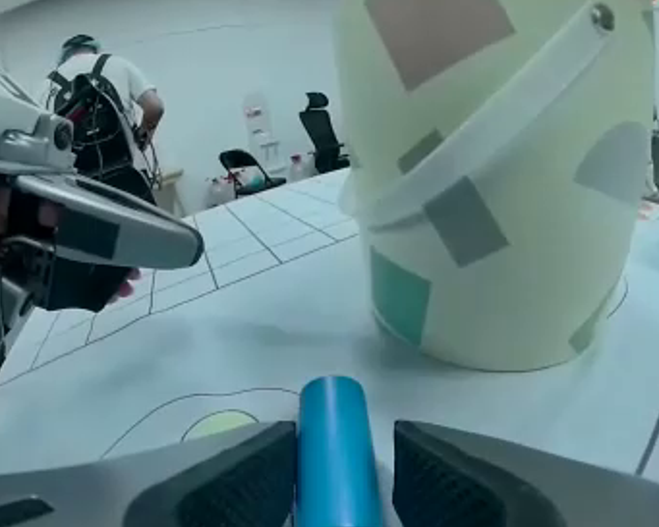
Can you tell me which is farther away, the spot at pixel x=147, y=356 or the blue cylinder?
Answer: The spot at pixel x=147, y=356.
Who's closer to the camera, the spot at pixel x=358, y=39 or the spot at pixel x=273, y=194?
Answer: The spot at pixel x=358, y=39.
